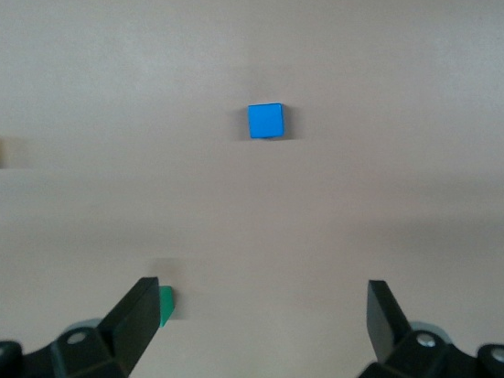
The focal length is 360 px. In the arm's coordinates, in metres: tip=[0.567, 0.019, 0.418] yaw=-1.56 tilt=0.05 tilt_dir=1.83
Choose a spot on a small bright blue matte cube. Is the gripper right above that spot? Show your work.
Small bright blue matte cube: pixel (266, 117)
Where the gripper would land: (294, 163)
Offset right in the picture ≈ -0.038 m
Offset up in the picture ≈ 0.075 m
Picture right, in the arm's axes = (cos(yaw), sin(yaw)) = (cos(-1.56), sin(-1.56)) = (0.011, -1.000)
Picture up, in the arm's axes = (-sin(yaw), cos(yaw)) = (1.000, 0.011)
Move = offset right · picture right + offset up · picture up = -0.038 · (0.011, -1.000) + 0.075 · (1.000, 0.011) = (0.075, 0.039) m
Goal = tip + move = (0.567, 0.019) + (0.075, 0.039) = (0.642, 0.058) m
Distance to move = √(0.075² + 0.039²) = 0.085 m
Lined up (within 0.02 m)? 0.085 ≥ 0.02, so no
